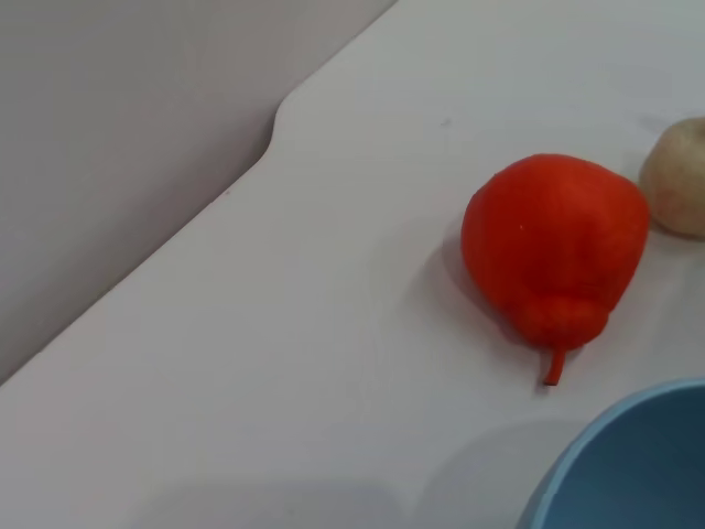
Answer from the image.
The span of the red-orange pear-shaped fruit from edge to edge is 7.6 cm.
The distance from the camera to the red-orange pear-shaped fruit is 27.1 cm.
